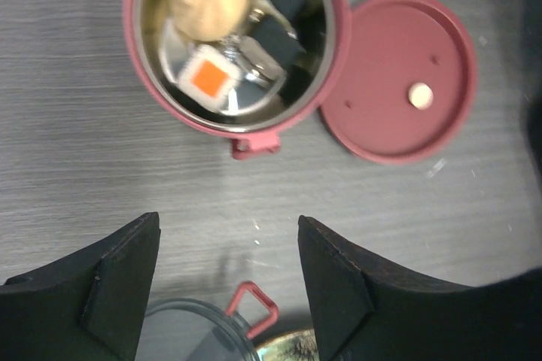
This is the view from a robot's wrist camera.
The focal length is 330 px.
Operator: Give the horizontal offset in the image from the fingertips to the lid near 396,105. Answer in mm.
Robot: 150 mm to the right
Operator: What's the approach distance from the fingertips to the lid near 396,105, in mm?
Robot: about 160 mm
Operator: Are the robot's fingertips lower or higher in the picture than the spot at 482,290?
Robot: higher
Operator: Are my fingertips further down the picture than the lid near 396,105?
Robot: yes
